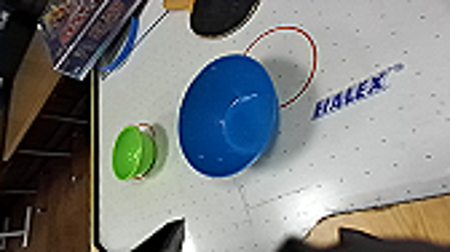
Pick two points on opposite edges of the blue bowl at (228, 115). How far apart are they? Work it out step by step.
Real size ≈ 13.9 cm
Edge pixels: (180, 115), (277, 115)
Apparent size = 277 - 180 = 97 px
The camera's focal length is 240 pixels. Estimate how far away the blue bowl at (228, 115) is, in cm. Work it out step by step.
Distance = focal length × real size / apparent size = 240 × 13.9 / 97 = 34.4 cm
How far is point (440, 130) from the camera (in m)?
0.21
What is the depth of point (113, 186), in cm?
56.7
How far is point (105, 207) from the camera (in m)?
0.57
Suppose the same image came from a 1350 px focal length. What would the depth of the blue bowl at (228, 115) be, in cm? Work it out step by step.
Distance = focal length × real size / apparent size = 1350 × 13.9 / 97 = 193.5 cm
